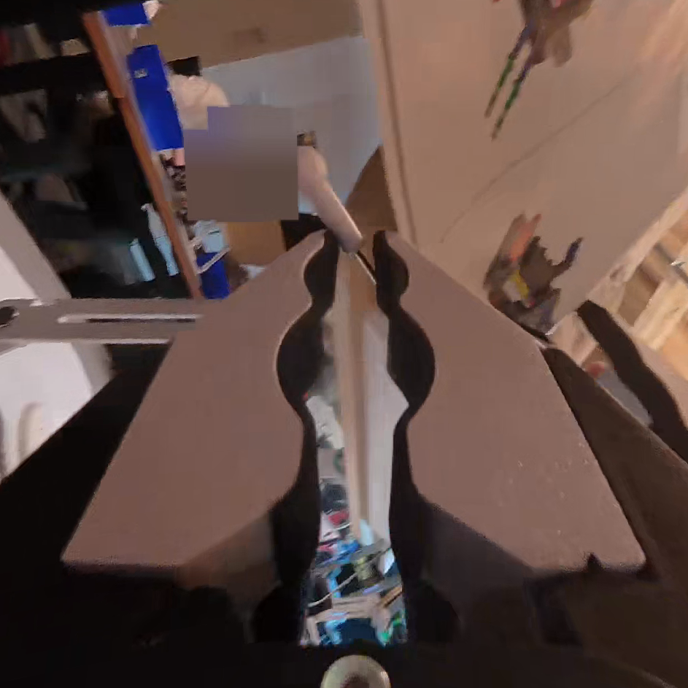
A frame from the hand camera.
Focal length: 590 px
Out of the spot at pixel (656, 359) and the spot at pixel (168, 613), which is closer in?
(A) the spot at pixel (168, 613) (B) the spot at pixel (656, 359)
(A)

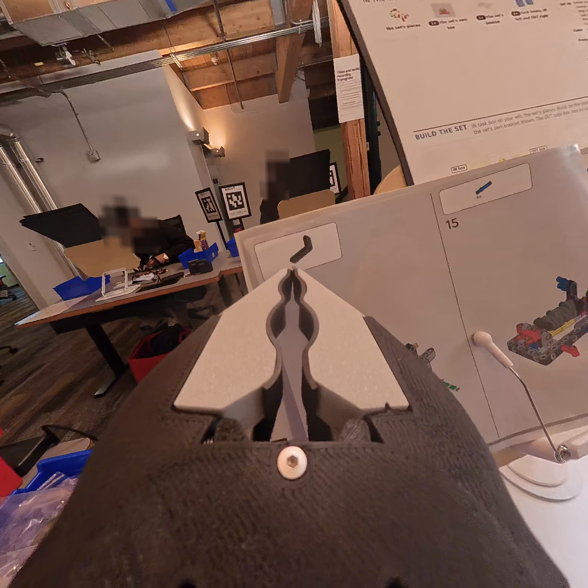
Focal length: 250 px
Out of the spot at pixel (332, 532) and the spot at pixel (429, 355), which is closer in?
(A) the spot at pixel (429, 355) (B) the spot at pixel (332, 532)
(B)

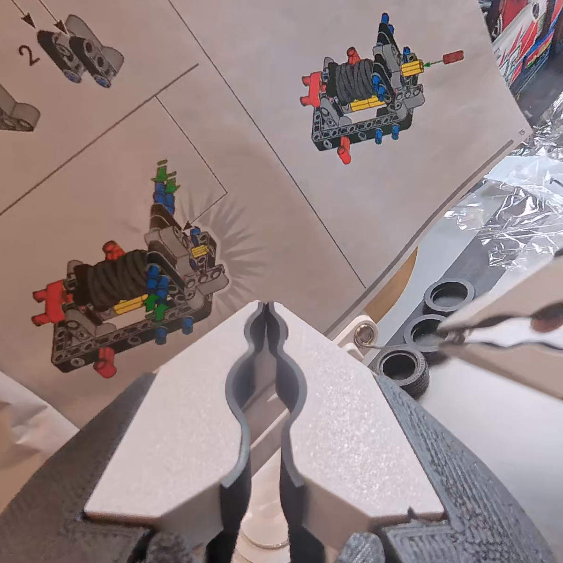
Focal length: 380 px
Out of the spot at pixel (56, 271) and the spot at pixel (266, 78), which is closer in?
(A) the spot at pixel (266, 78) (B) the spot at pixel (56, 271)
(B)

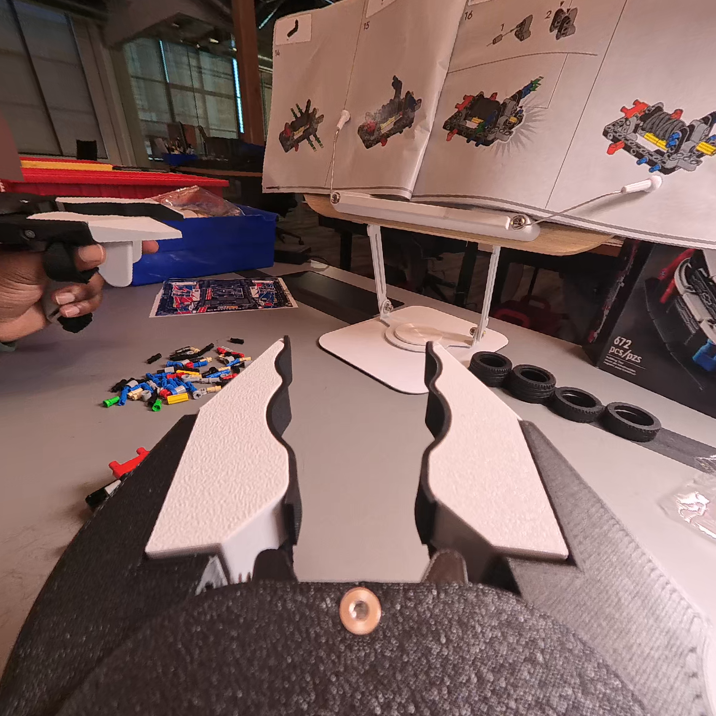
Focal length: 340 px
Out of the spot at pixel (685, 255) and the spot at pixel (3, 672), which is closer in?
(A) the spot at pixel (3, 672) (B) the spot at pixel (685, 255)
(A)

